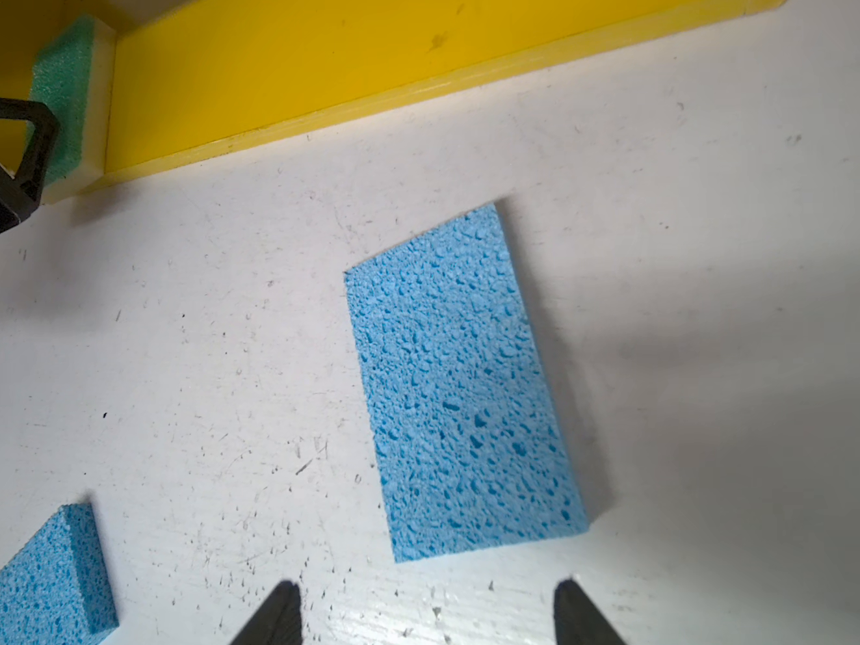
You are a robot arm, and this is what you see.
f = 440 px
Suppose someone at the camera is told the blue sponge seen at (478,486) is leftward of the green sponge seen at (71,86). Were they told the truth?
no
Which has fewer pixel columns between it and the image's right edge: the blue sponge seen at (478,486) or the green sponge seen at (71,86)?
the blue sponge
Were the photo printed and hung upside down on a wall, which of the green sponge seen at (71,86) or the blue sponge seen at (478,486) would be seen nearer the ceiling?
the blue sponge
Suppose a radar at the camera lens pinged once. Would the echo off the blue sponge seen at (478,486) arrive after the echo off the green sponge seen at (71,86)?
no
